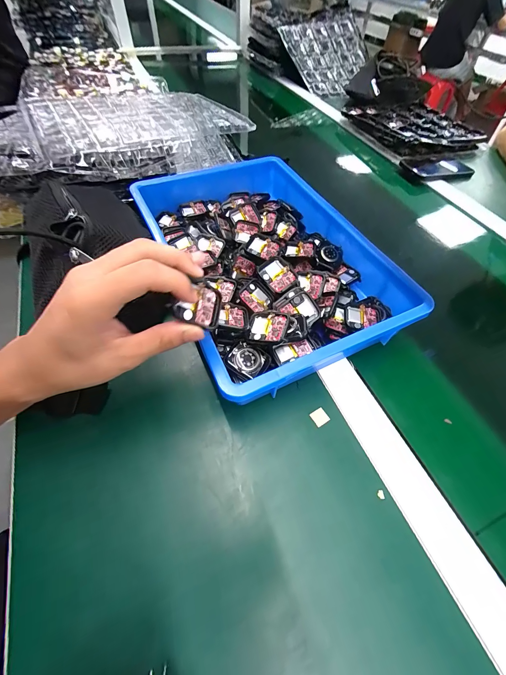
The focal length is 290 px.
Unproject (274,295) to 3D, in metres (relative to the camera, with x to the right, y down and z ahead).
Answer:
(0.026, -0.050, 0.335)

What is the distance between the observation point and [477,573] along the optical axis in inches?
10.64

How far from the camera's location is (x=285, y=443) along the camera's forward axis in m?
0.282

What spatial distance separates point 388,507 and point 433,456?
7.6 centimetres

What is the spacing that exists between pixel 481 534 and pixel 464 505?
2.2 centimetres

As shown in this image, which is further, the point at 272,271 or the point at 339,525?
the point at 272,271

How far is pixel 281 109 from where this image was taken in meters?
0.999

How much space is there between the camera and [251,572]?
0.757 feet

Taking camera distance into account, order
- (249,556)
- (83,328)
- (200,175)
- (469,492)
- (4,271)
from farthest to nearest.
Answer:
1. (4,271)
2. (200,175)
3. (469,492)
4. (249,556)
5. (83,328)

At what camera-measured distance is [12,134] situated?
410 millimetres

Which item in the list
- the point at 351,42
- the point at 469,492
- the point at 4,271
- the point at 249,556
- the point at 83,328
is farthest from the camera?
the point at 4,271

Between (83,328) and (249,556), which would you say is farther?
(249,556)

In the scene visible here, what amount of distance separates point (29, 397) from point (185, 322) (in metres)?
0.126

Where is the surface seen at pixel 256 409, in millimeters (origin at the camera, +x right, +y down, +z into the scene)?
(5, 74, 303)

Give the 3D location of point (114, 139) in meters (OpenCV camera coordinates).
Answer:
(-0.184, -0.266, 0.390)

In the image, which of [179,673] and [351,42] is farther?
[351,42]

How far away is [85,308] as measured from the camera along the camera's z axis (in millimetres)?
190

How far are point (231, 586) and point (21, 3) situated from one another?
65.46 inches

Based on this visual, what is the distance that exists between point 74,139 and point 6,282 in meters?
1.336

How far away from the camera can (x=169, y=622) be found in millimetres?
217

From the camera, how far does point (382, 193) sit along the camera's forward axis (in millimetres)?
1638

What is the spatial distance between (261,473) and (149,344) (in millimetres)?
153

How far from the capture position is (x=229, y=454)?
0.927 ft
